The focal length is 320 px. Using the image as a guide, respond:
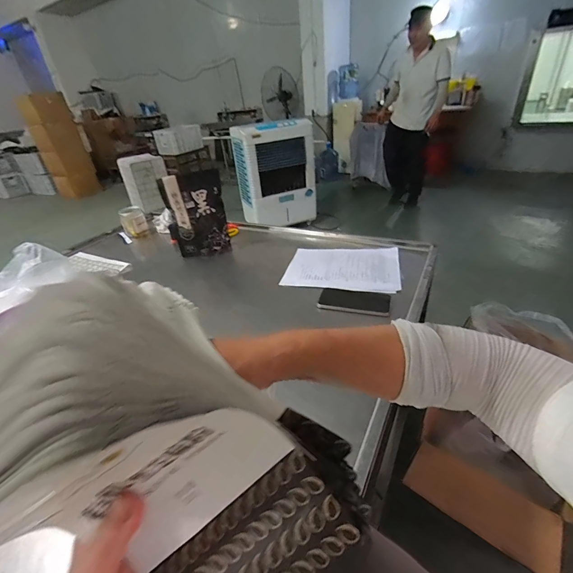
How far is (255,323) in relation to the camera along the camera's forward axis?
31.02 inches

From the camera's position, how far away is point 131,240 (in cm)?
127.6

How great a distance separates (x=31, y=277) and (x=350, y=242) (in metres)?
0.888

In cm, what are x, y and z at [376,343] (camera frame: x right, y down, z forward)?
(7.5, 4.8, 26.6)

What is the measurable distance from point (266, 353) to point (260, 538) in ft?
0.378

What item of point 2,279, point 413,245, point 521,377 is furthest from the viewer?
point 413,245

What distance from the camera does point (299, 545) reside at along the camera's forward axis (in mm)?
186

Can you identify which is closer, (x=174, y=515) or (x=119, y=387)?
(x=119, y=387)

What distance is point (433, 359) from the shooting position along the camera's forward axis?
0.265 meters

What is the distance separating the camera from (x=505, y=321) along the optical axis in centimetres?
104.8

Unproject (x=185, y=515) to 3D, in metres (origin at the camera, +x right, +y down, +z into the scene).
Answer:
(-0.064, 0.146, 0.201)

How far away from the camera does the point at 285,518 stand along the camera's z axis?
192 millimetres

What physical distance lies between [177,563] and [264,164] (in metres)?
2.861

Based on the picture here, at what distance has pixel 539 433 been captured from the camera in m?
0.225

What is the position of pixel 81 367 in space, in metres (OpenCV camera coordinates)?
(-0.075, 0.029, 0.116)

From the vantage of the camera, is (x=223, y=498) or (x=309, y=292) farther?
(x=309, y=292)

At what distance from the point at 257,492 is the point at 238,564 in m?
0.044

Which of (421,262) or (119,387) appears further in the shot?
(421,262)

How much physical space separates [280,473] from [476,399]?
7.16 inches

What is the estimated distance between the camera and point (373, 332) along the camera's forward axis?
0.270 m

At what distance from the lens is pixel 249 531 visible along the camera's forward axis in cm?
19.7

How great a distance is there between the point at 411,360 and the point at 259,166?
2778mm

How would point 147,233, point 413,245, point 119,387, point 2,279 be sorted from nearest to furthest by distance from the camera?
point 119,387 → point 2,279 → point 413,245 → point 147,233
